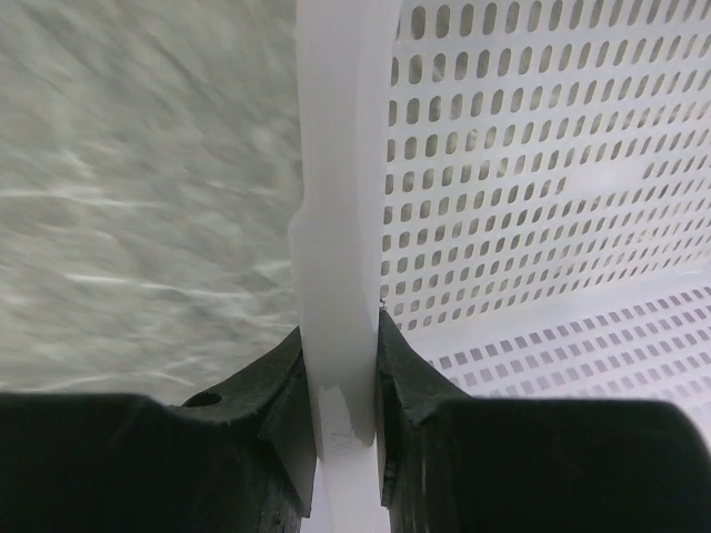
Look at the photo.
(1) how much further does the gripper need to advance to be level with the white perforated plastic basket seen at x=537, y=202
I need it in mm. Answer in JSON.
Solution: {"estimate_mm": 100}
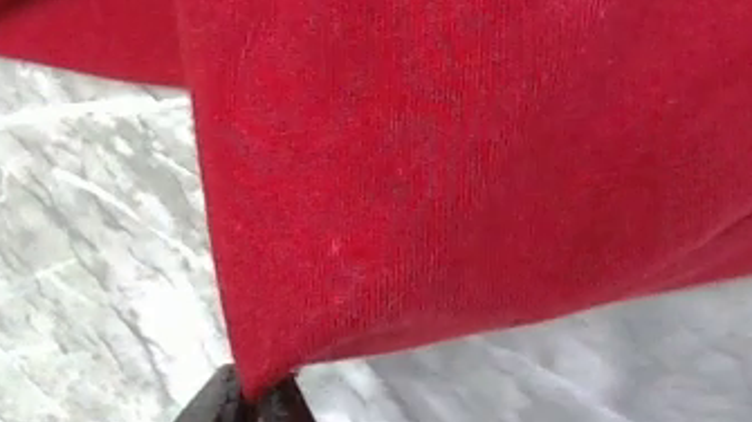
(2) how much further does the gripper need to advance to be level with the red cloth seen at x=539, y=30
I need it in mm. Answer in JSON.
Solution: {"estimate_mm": 40}
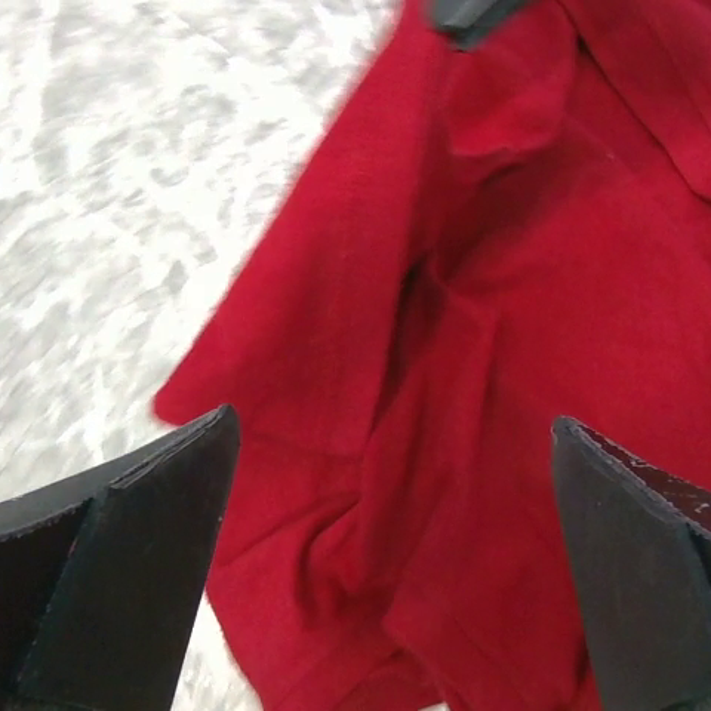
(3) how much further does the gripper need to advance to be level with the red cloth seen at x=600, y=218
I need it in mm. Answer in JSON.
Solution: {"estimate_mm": 164}
